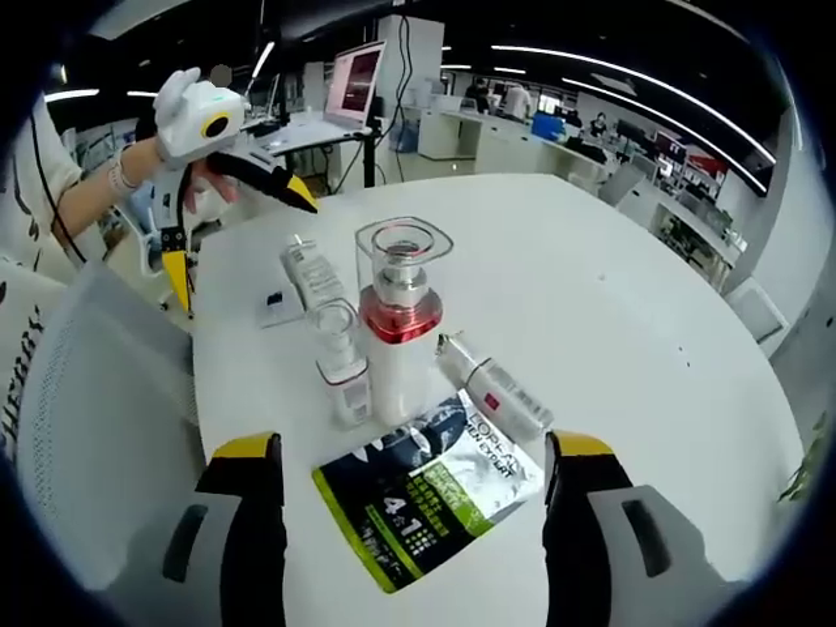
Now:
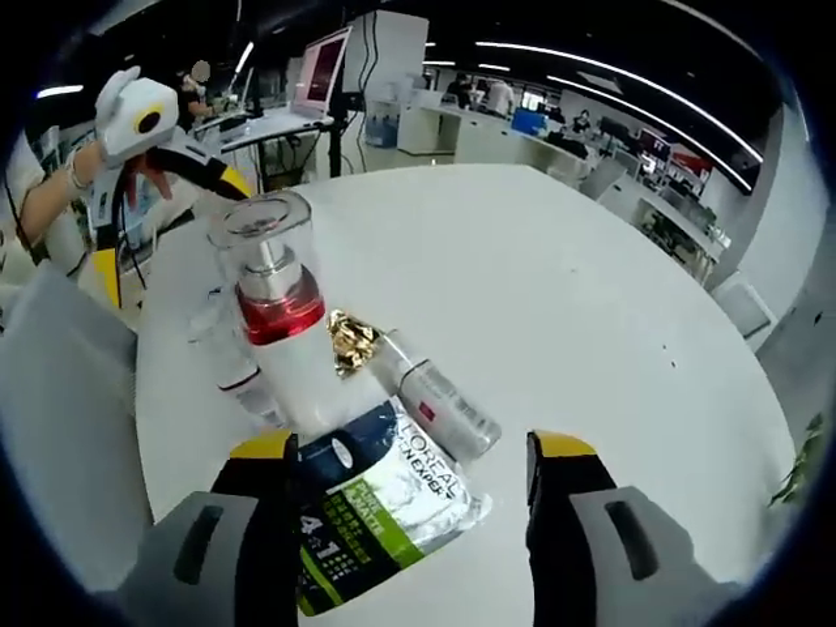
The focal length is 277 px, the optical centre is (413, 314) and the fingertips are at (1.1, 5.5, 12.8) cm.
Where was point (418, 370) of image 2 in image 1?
[483, 367]
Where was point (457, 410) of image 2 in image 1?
[517, 400]
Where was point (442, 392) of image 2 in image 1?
[503, 385]
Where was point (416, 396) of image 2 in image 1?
[481, 389]
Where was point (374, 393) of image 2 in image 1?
[443, 388]
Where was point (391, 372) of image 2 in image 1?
[458, 370]
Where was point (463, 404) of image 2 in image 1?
[522, 395]
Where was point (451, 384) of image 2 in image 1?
[511, 378]
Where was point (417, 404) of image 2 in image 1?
[482, 396]
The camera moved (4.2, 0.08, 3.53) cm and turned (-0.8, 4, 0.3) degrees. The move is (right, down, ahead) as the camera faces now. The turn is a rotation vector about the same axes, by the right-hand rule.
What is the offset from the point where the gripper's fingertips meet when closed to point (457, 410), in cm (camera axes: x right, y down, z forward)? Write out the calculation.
Match in image 1: (517, 400)
Lens distortion: too large to triangulate
Depth ~ 18.3 cm
Right of the camera ~ 3.1 cm
Down from the camera ~ 6.7 cm
Offset = (right, down, depth) - fingertips = (3.1, 6.7, 18.3) - (1.1, 5.5, 12.8) = (2.0, 1.2, 5.5) cm
Between the fingers? no
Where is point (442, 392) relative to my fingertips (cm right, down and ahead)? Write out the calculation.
Match in image 1: (503, 385)
Lens distortion: too large to triangulate
Depth ~ 19.2 cm
Right of the camera ~ 2.0 cm
Down from the camera ~ 5.6 cm
Offset = (right, down, depth) - fingertips = (2.0, 5.6, 19.2) - (1.1, 5.5, 12.8) = (0.9, 0.1, 6.4) cm
Between the fingers? no
